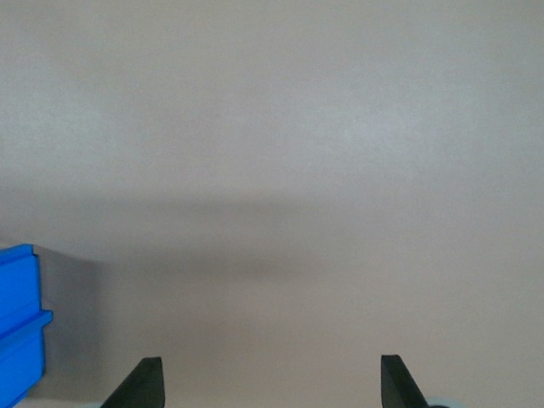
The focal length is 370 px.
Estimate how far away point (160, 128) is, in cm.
56.9
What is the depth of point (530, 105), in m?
0.544
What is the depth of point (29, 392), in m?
0.659
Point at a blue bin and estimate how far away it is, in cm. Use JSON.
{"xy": [18, 320], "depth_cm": 57.2}
